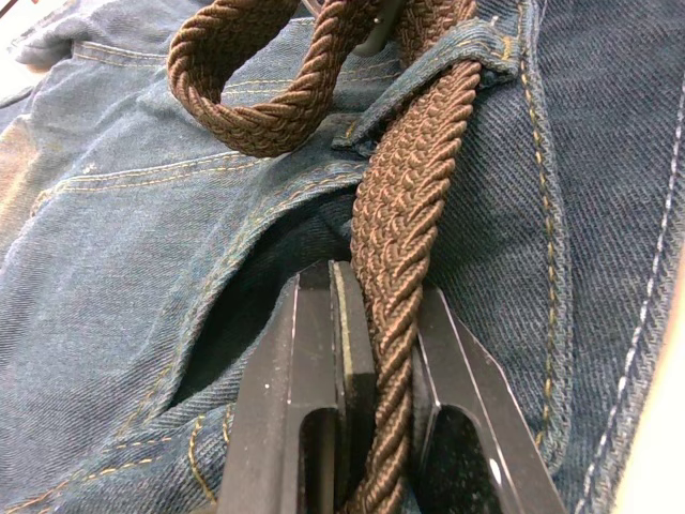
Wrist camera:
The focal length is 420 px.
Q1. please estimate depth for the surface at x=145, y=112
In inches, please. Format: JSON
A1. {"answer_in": 8.7}

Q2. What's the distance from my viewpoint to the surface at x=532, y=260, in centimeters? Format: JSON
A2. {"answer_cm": 8.6}

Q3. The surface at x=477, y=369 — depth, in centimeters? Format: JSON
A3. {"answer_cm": 6.1}

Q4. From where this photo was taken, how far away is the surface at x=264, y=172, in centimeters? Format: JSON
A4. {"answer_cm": 13.8}

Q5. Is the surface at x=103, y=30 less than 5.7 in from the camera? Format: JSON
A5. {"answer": false}

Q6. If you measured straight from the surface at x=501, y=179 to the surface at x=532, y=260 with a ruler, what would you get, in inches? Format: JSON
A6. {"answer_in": 0.7}

